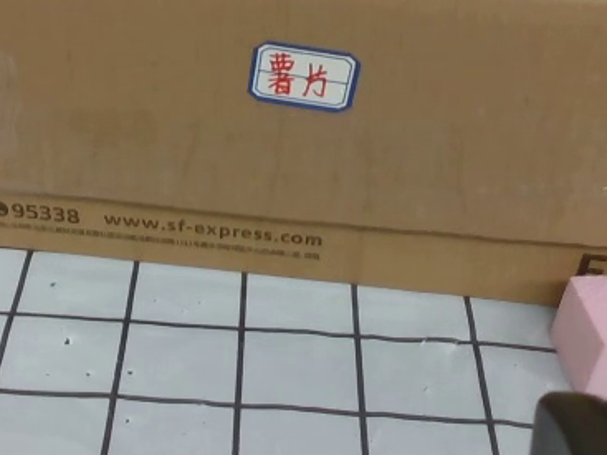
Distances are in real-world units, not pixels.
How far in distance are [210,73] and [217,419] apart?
0.405 ft

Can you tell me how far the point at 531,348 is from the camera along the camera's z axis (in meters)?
0.400

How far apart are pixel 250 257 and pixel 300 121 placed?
0.249 feet

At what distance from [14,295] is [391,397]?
154 mm

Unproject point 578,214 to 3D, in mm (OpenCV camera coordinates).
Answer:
(100, -5, 379)

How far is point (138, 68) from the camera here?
0.346 meters

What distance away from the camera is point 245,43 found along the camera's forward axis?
0.336m

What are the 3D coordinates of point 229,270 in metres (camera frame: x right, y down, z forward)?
(-0.031, 0.018, 0.417)

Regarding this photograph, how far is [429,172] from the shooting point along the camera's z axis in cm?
37.0

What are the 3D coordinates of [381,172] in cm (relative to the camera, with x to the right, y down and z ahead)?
(2.9, -2.0, 37.2)

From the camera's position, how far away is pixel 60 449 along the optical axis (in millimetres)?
342

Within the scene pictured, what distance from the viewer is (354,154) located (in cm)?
36.7

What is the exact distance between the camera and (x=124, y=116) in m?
0.361

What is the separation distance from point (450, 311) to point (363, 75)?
4.58 inches

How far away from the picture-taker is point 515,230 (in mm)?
387

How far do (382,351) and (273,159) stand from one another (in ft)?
0.284

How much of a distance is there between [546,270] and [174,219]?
148mm

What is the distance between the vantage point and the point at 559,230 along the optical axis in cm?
38.6
